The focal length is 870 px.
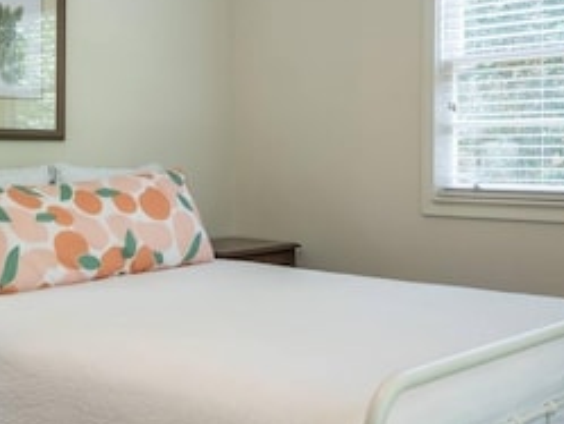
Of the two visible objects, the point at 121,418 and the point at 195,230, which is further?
the point at 195,230

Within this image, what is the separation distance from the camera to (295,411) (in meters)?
1.51

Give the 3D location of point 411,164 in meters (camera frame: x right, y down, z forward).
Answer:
(0.52, -0.20, 3.68)

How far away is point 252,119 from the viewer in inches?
167

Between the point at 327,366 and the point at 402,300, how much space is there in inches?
30.8

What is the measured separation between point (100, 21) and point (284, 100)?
37.7 inches

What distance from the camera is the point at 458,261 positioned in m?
3.59

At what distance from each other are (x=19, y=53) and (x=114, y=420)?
201cm

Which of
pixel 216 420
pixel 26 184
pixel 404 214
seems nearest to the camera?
pixel 216 420

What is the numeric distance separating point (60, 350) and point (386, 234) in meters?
2.11

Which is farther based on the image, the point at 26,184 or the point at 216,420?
the point at 26,184

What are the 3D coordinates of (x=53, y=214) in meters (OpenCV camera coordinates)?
(-0.73, 0.01, 2.70)

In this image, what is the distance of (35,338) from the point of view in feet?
6.49

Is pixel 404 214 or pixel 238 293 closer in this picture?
pixel 238 293

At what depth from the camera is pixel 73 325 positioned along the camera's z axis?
206cm

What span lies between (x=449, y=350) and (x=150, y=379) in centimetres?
63

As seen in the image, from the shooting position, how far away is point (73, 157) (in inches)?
139

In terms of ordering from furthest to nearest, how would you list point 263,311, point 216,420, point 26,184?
point 26,184, point 263,311, point 216,420

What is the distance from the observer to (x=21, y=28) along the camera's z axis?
3275mm

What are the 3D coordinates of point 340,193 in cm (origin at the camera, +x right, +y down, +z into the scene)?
(25, -8, 391)

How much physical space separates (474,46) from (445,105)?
26cm

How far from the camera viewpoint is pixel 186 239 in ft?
10.1

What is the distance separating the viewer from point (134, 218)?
9.61 ft
